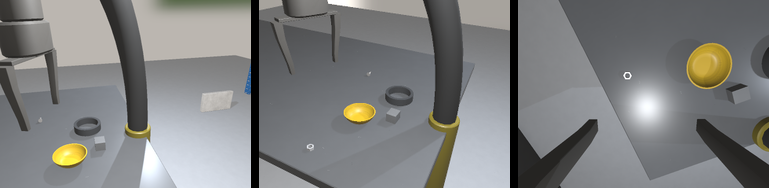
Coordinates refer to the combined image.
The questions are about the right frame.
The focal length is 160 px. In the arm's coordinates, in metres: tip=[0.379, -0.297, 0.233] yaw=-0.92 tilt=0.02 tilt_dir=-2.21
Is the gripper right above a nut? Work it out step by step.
Nut: at (627, 78)
Spot straight below the gripper: (643, 79)
Error right in the image ≈ -0.035 m
Error up in the image ≈ 0.005 m
Image right, in the arm's axes = (cos(yaw), sin(yaw)) = (cos(-0.92), sin(-0.92)) = (0.606, -0.796)
Image up, in the arm's axes = (-sin(yaw), cos(yaw)) = (0.796, 0.606)
Move = error right × image right + error up × image up = -0.035 × (0.606, -0.796) + 0.005 × (0.796, 0.606) = (-0.017, 0.031) m
Goal = tip + move = (0.379, -0.297) + (-0.017, 0.031) = (0.362, -0.266) m
Length of the move = √((-0.017)² + 0.031²) = 0.035 m
Lined up (within 0.02 m)? 0.035 ≥ 0.02, so no
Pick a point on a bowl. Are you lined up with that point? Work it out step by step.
Bowl: at (709, 65)
Spot straight below the gripper: (643, 79)
Error right in the image ≈ 0.144 m
Error up in the image ≈ 0.030 m
Image right, in the arm's axes = (cos(yaw), sin(yaw)) = (cos(-0.92), sin(-0.92)) = (0.606, -0.796)
Image up, in the arm's axes = (-sin(yaw), cos(yaw)) = (0.796, 0.606)
Move = error right × image right + error up × image up = 0.144 × (0.606, -0.796) + 0.030 × (0.796, 0.606) = (0.111, -0.096) m
Goal = tip + move = (0.379, -0.297) + (0.111, -0.096) = (0.490, -0.393) m
Length of the move = √(0.111² + (-0.096)²) = 0.147 m
Lined up (within 0.02 m)? 0.147 ≥ 0.02, so no
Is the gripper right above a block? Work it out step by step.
Block: at (738, 93)
Spot straight below the gripper: (643, 79)
Error right in the image ≈ 0.203 m
Error up in the image ≈ -0.027 m
Image right, in the arm's axes = (cos(yaw), sin(yaw)) = (cos(-0.92), sin(-0.92)) = (0.606, -0.796)
Image up, in the arm's axes = (-sin(yaw), cos(yaw)) = (0.796, 0.606)
Move = error right × image right + error up × image up = 0.203 × (0.606, -0.796) + (-0.027) × (0.796, 0.606) = (0.102, -0.178) m
Goal = tip + move = (0.379, -0.297) + (0.102, -0.178) = (0.481, -0.475) m
Length of the move = √(0.102² + (-0.178)²) = 0.205 m
Lined up (within 0.02 m)? 0.205 ≥ 0.02, so no
